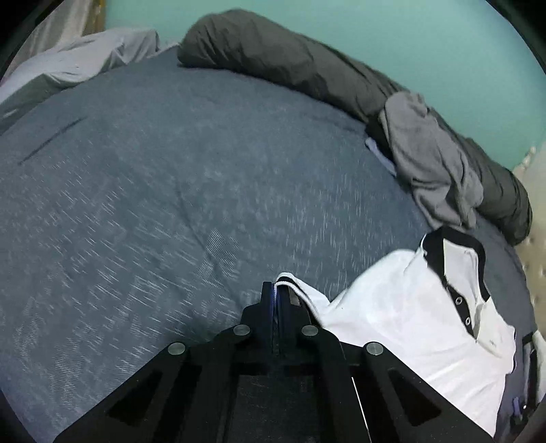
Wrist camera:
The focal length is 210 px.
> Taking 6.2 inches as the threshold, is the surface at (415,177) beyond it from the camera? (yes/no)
Yes
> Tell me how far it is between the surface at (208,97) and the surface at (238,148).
21 centimetres
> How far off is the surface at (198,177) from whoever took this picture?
22 centimetres
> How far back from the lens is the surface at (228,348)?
7 centimetres
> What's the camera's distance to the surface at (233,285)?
16 centimetres
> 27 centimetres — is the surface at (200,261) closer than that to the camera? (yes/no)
Yes
